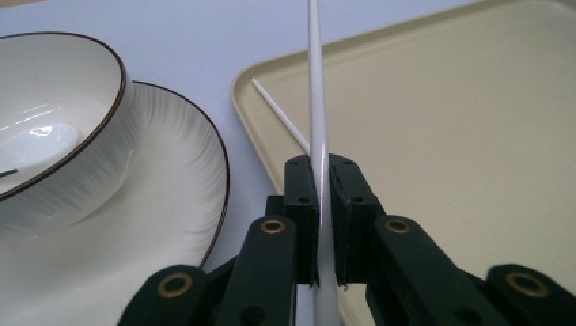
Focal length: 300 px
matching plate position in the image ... (169, 204)
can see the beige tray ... yep
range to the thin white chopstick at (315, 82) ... 13.9 cm
